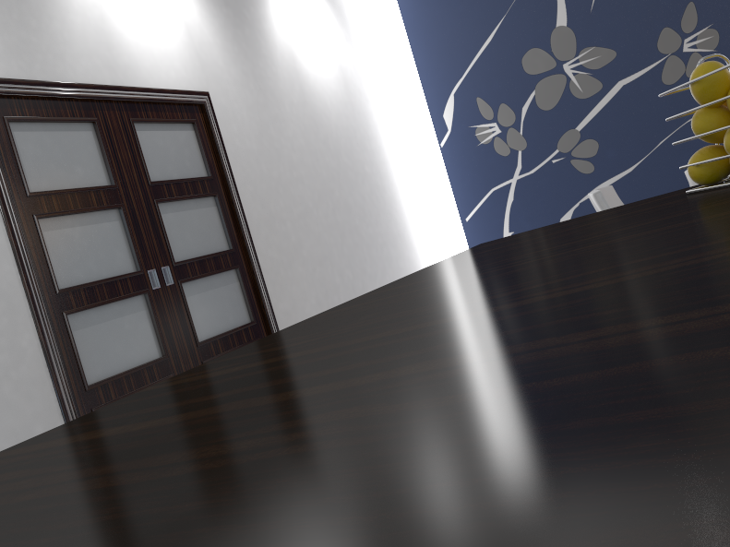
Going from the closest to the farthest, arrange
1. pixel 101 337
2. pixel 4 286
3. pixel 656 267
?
pixel 656 267, pixel 4 286, pixel 101 337

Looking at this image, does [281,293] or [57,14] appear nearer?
[57,14]

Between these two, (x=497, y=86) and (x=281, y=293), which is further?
(x=497, y=86)

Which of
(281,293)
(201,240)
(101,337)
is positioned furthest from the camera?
(281,293)

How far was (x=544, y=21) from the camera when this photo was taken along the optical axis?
695cm

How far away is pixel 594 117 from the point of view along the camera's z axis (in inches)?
272

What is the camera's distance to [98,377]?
3.75 m

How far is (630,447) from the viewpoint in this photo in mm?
190

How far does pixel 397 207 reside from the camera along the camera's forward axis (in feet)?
23.3

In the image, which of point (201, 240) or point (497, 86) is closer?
point (201, 240)

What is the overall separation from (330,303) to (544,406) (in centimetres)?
546

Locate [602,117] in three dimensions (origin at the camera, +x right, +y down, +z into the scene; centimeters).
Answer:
(200, -132, 688)

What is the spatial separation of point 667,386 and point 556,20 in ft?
23.6

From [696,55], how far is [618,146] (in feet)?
3.00

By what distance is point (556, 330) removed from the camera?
37 centimetres

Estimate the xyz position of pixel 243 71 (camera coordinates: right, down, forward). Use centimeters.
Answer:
(-81, -134, 541)

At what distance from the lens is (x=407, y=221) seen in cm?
723

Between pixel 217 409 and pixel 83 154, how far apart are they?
385cm

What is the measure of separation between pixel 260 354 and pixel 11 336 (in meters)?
3.03

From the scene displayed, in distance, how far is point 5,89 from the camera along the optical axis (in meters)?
3.61

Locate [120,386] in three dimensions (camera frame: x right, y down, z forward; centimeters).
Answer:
(-114, 53, 383)

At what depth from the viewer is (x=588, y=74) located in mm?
6867

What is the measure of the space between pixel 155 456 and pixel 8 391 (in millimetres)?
3239
